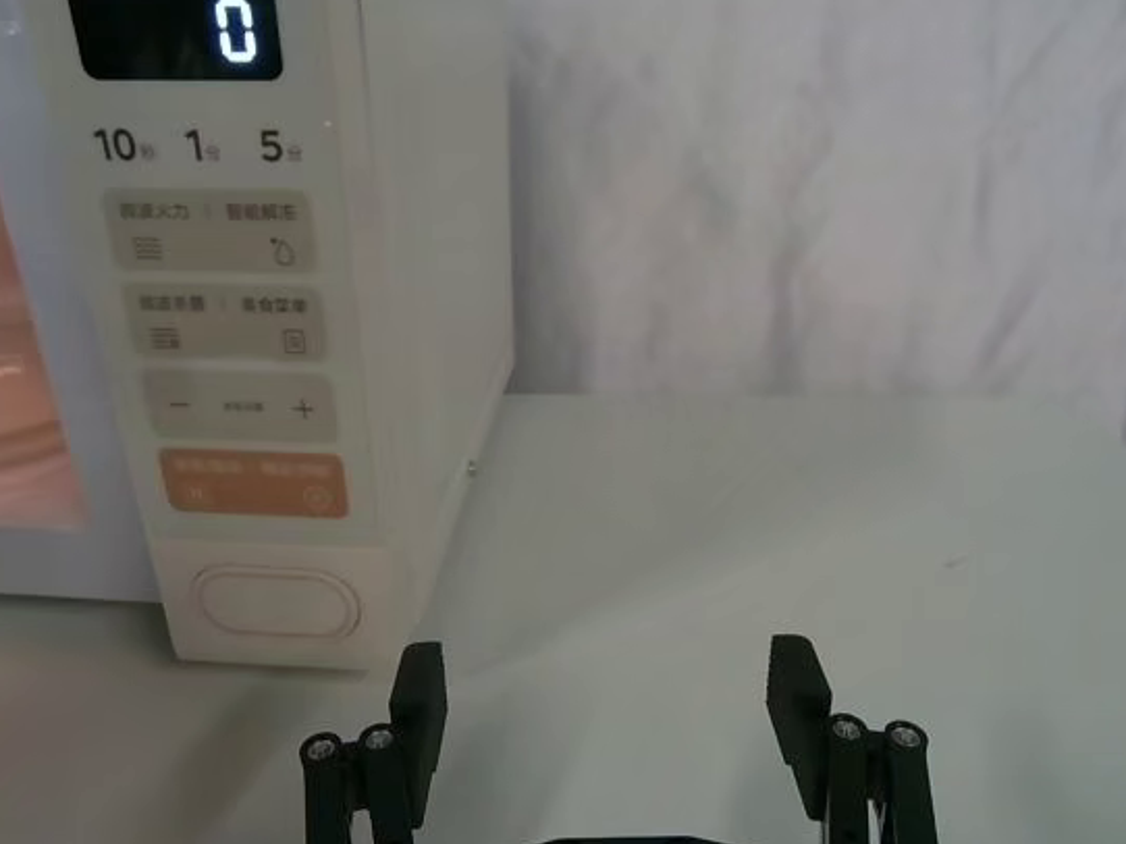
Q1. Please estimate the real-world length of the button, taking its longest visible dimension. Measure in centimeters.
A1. 5.7 centimetres

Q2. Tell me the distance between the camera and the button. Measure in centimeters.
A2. 27.3 centimetres

